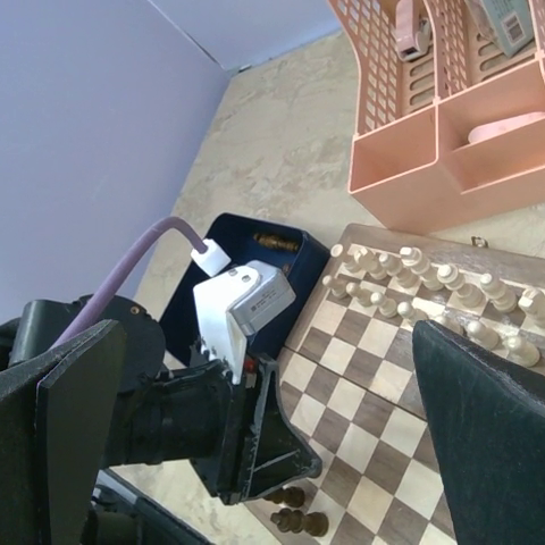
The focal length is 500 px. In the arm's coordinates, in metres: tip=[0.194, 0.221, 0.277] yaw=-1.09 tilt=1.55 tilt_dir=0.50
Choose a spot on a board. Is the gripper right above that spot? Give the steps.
Board: pixel (349, 380)
Spot straight below the gripper: (536, 485)
Gap right in the image ≈ -0.123 m
Gap up in the image ≈ 0.108 m
Image right, in the arm's axes = (cos(yaw), sin(yaw)) = (cos(-1.09), sin(-1.09)) = (0.462, -0.887)
Image up, in the arm's axes = (-sin(yaw), cos(yaw)) = (0.887, 0.462)
Move = gap right × image right + gap up × image up = -0.123 × (0.462, -0.887) + 0.108 × (0.887, 0.462) = (0.039, 0.159) m
Goal = tip + move = (0.194, 0.221) + (0.039, 0.159) = (0.233, 0.380) m
Length of the move = √(0.039² + 0.159²) = 0.164 m
Lined up (within 0.02 m)? 0.164 ≥ 0.02, so no
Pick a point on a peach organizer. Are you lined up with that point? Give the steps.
Peach organizer: pixel (432, 182)
Spot straight below the gripper: (536, 485)
Gap right in the image ≈ 0.003 m
Gap up in the image ≈ 0.227 m
Image right, in the arm's axes = (cos(yaw), sin(yaw)) = (cos(-1.09), sin(-1.09)) = (0.462, -0.887)
Image up, in the arm's axes = (-sin(yaw), cos(yaw)) = (0.887, 0.462)
Move = gap right × image right + gap up × image up = 0.003 × (0.462, -0.887) + 0.227 × (0.887, 0.462) = (0.203, 0.102) m
Goal = tip + move = (0.194, 0.221) + (0.203, 0.102) = (0.397, 0.323) m
Length of the move = √(0.203² + 0.102²) = 0.227 m
Lined up (within 0.02 m)? 0.227 ≥ 0.02, so no
